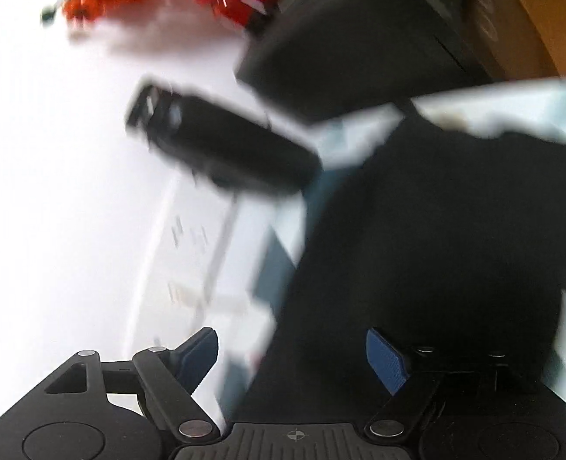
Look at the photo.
The camera sees the dark box seen at (364,31) at a depth of 25.1 centimetres.
As the crow flies, the black bottle seen at (220,149) to the dark box seen at (364,31) is 20.7 centimetres.
Point (218,311) appears at a camera distance of 46.5 centimetres.
From the lens, the black bottle seen at (220,149) is about 36.9 centimetres away.
From the lens, point (357,109) is about 37.9 centimetres away.
